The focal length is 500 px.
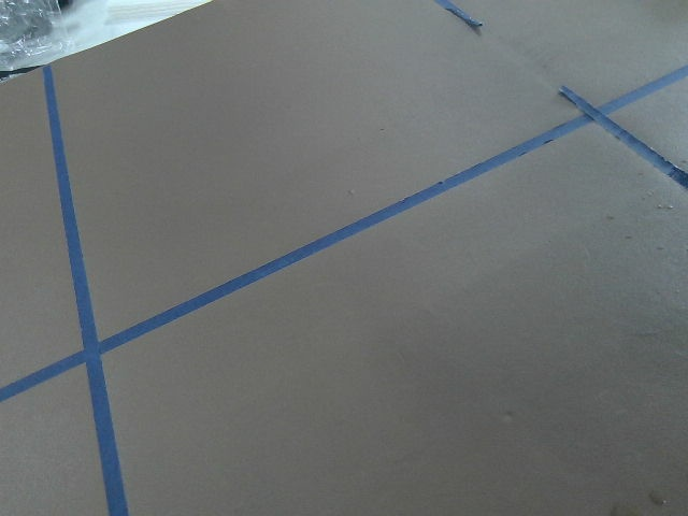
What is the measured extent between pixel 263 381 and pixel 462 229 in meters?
0.165

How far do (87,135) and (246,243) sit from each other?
0.743ft

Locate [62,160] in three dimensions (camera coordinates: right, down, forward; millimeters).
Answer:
(-257, -91, 455)

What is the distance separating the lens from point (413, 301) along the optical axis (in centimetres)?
31.5

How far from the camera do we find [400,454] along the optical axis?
264 millimetres

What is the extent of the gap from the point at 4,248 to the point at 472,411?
37.7 cm

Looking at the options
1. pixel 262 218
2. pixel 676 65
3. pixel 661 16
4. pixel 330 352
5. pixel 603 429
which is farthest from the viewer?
pixel 661 16

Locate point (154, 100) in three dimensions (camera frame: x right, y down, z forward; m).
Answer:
(-0.186, -0.157, 0.488)

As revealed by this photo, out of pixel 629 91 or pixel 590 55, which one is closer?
pixel 629 91

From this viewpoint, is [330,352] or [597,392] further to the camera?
[330,352]

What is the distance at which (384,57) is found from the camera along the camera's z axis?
470 mm

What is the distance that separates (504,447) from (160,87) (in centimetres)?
44.8

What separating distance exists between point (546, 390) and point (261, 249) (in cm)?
20.6

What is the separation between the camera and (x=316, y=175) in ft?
1.292

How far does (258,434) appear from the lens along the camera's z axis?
0.282 meters

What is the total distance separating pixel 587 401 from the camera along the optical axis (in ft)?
0.867

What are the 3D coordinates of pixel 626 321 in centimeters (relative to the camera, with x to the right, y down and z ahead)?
(16.1, 3.5, 28.6)

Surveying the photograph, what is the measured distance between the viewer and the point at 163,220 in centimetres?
39.1

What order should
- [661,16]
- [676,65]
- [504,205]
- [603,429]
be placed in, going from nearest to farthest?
[603,429]
[504,205]
[676,65]
[661,16]

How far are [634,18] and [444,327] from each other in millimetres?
358

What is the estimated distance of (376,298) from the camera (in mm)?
321

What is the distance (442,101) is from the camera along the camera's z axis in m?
0.422

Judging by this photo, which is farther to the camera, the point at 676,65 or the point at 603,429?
the point at 676,65
